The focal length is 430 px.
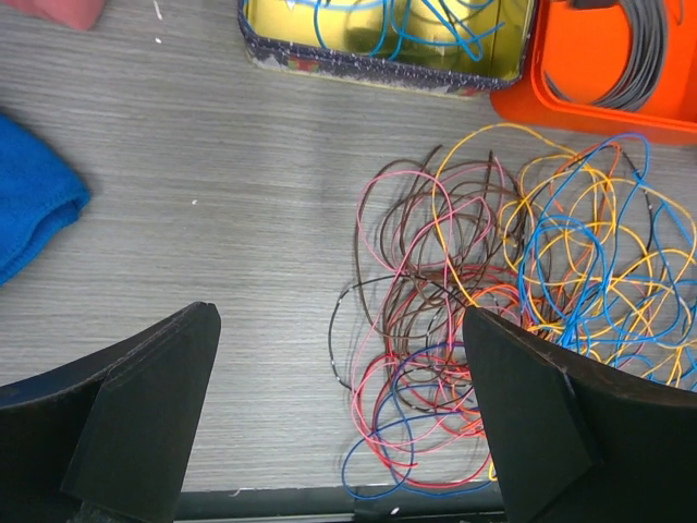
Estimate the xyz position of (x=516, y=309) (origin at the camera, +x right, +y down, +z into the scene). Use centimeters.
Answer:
(13.1, 3.6, 33.5)

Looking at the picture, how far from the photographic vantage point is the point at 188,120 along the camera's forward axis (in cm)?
27.6

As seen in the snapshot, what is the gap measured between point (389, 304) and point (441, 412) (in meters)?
0.095

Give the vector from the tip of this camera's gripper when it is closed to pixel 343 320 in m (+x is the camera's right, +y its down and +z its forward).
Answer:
(-0.001, 0.024, 0.168)

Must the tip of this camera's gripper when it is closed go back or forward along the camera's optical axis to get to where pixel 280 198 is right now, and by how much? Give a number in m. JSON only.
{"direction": "forward", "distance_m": 0.145}

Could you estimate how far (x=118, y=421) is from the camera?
0.084 m

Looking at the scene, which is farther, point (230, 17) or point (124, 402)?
point (230, 17)

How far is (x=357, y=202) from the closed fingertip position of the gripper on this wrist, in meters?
0.167

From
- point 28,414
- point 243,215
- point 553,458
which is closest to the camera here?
point 28,414

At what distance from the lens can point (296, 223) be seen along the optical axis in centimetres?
29.9

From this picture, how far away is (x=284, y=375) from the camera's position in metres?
0.316

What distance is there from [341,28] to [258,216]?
0.136 m

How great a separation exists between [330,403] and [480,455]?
0.460ft

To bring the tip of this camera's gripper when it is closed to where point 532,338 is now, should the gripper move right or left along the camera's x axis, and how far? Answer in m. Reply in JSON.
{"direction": "right", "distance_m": 0.050}

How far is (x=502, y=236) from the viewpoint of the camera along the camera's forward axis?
1.065 feet

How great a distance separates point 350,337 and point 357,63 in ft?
0.609

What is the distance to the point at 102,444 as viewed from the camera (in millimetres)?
79

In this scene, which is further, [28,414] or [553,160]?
[553,160]

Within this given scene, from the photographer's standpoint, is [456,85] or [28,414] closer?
[28,414]

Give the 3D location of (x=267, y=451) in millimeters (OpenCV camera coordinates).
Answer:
(-62, 143, 324)

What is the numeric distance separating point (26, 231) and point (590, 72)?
0.393 meters

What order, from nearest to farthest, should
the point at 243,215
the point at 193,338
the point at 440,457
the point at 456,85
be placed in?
1. the point at 193,338
2. the point at 456,85
3. the point at 243,215
4. the point at 440,457

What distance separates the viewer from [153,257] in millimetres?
286

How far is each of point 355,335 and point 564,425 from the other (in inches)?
9.57

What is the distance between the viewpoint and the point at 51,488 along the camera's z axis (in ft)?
0.218

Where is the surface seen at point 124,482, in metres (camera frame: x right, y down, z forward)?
(-0.046, 0.045, 0.087)

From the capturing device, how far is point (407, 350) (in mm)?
328
